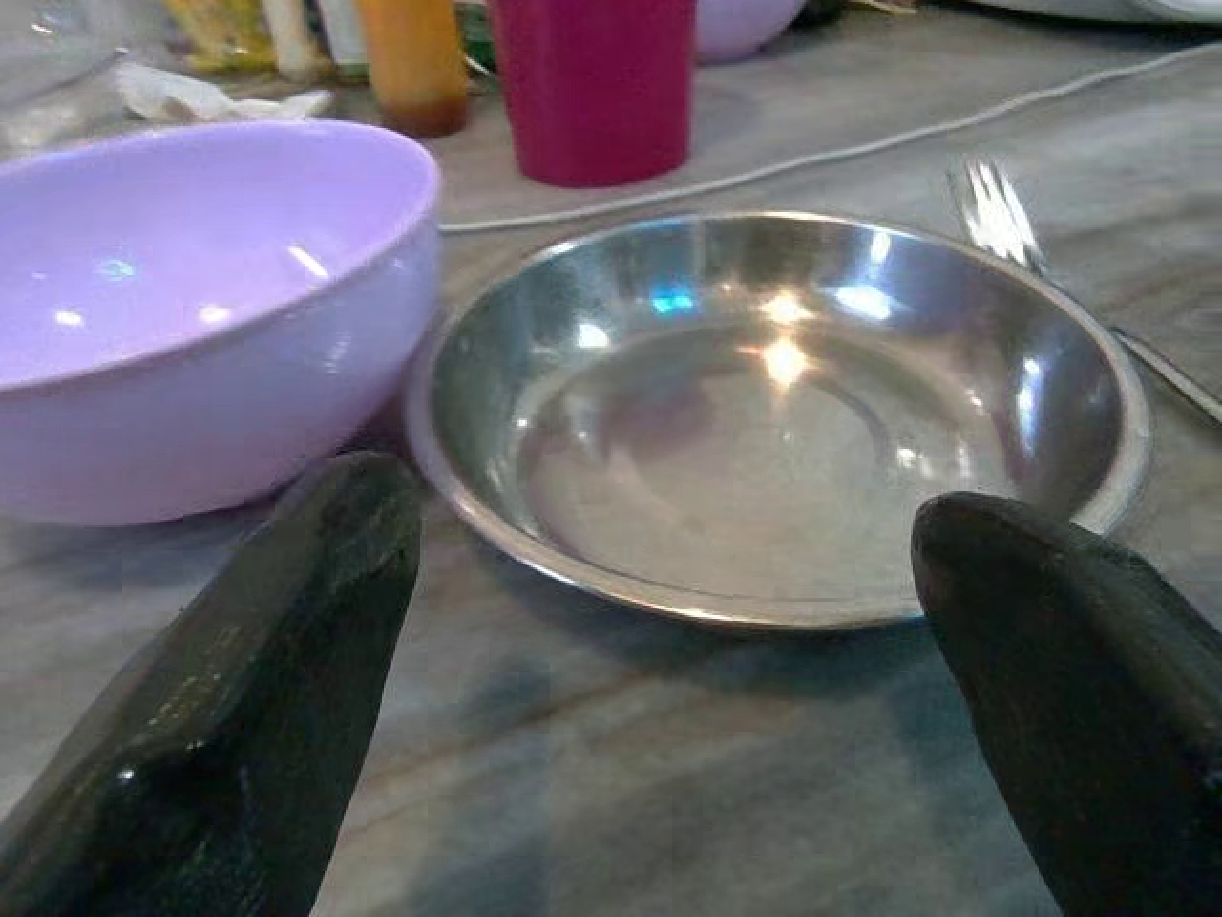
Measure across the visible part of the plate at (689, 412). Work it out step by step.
True size ≈ 15.0 cm
Endpoints: (408, 388), (1148, 452)
Apparent size = √((1148 − 408)² + (452 − 388)²) = 743 px
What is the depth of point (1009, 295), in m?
0.196
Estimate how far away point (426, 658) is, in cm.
15.1
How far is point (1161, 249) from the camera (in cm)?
26.8
